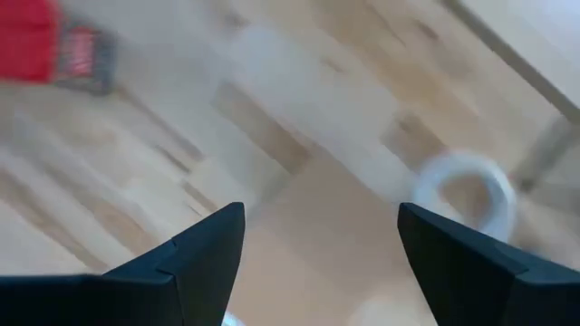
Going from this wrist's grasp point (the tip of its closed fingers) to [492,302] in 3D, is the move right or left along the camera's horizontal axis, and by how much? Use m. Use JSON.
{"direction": "right", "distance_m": 0.032}

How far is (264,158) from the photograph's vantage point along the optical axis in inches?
12.06

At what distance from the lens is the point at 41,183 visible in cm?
30.4

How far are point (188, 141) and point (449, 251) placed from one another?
276 millimetres

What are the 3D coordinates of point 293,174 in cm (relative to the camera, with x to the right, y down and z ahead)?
(-0.2, 1.0, 30.9)

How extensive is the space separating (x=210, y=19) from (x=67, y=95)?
165mm

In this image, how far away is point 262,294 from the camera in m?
0.321

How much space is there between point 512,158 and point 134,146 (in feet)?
1.304

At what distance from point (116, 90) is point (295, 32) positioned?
0.625 ft

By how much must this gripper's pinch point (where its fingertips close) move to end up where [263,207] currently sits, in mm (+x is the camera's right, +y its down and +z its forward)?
(-45, 27, 202)

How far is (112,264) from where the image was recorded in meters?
0.315

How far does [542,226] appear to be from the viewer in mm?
320

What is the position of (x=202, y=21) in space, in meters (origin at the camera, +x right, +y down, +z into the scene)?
(-0.092, -0.143, 0.291)

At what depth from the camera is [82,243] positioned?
312 millimetres

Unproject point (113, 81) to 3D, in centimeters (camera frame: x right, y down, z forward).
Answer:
(-18.4, -8.5, 29.5)

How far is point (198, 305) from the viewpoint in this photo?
0.069 m

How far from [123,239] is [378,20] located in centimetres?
34.9

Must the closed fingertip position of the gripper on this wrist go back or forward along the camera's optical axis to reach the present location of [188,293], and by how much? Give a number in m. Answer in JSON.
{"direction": "back", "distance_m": 0.046}

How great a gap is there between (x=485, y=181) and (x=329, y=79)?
0.652 ft

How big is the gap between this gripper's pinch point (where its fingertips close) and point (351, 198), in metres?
0.209

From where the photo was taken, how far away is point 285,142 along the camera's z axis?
30.5cm

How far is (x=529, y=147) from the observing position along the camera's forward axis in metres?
0.310
